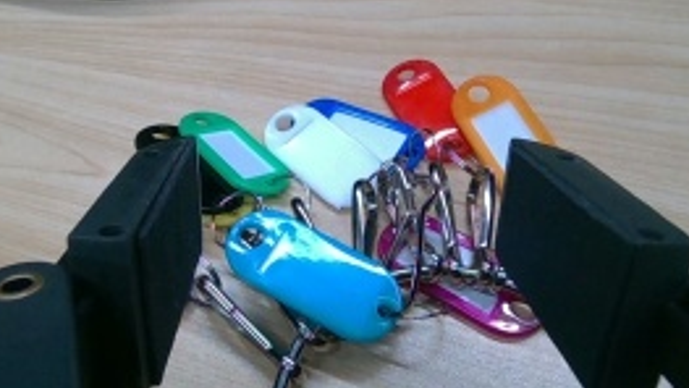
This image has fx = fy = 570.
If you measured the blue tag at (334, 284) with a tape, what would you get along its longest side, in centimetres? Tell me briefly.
4.7 cm.
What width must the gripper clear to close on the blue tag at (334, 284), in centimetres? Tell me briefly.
Just about 2.1 cm.
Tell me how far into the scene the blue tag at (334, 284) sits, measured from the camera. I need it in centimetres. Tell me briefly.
About 14.3 cm.
